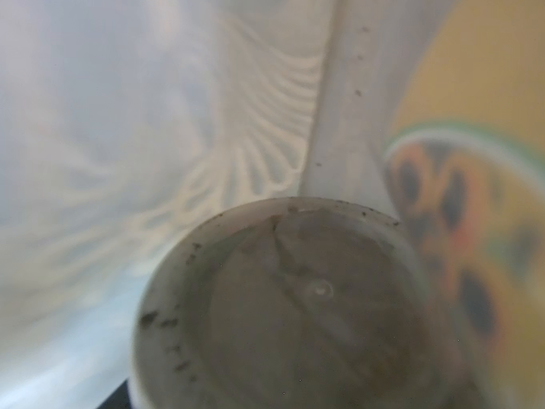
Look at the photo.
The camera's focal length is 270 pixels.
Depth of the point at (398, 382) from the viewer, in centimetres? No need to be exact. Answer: About 6 cm.
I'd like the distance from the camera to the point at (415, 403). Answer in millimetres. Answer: Somewhere near 58 mm.
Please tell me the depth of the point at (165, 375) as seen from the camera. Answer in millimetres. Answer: Maybe 60 mm.
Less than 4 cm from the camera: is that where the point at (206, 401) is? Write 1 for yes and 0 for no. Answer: 0
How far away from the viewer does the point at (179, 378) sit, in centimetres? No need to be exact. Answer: 6 cm, roughly.
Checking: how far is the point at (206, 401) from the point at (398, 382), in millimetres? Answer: Estimated: 42 mm.
